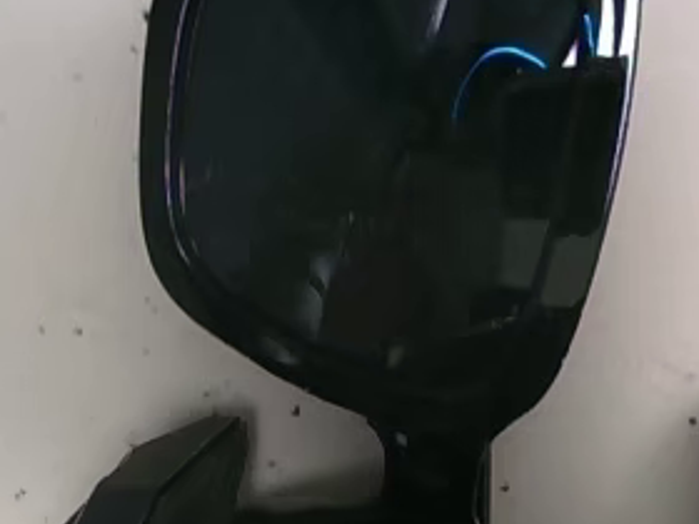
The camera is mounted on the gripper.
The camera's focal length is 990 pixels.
### If I drew a straight line from the spot at 243,255 to the spot at 547,495, how long would it be in meters?
The real-world distance between the spot at 243,255 and the spot at 547,495 is approximately 0.055 meters.

### What depth would a depth sensor at the camera report for the spot at 265,288 in meters?
Measured from the camera, the spot at 265,288 is 0.114 meters away.

### how far is the spot at 265,288 from the spot at 81,133 in real life
[meters]
Going straight from the spot at 81,133 to the spot at 265,288 covers 0.026 meters.

### How far away does the spot at 667,101 sit from the point where this was shot in meters?
Relative to the camera, the spot at 667,101 sits at a depth of 0.122 meters.

### distance the spot at 293,330 and the spot at 525,26
[meters]
Between the spot at 293,330 and the spot at 525,26, the distance is 0.043 meters.

